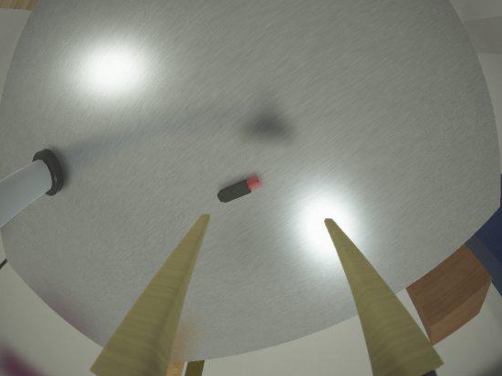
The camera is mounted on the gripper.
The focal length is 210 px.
| gripper advance to level with point [221, 153] | 118 millimeters |
| Image up/down needed from the gripper axis for point [221, 153] | up |
| fingertips to the plug along approach axis | 106 millimeters |
| TCP to point [407, 37] along tool axis | 106 millimeters |
| move to point [133, 276] in tool frame | left: 256 millimeters; down: 234 millimeters; forward: 130 millimeters |
